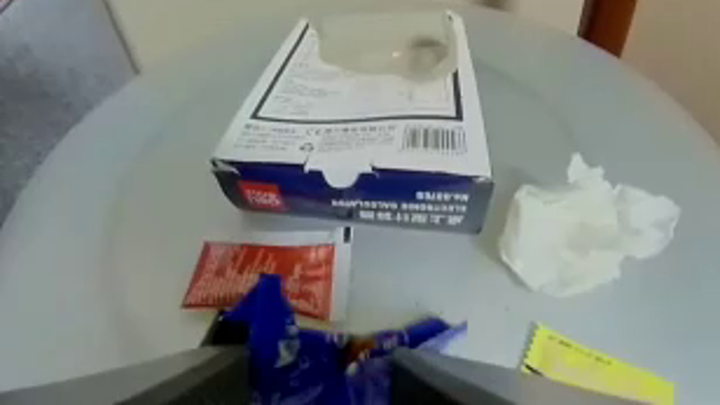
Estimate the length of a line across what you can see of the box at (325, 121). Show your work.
Physical span ~ 12.0 cm
Endpoints: (232, 121), (482, 121)
Span in pixels = 482 - 232 = 250 px
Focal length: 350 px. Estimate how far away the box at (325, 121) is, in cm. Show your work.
Depth = focal length * physical span / span in pixels = 350 * 12.0 / 250 = 16.8 cm
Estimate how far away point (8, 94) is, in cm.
29.0
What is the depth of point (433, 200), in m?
0.141
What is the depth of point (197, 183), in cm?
20.4
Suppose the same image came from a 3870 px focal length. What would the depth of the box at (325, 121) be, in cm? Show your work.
Depth = focal length * physical span / span in pixels = 3870 * 12.0 / 250 = 185.8 cm
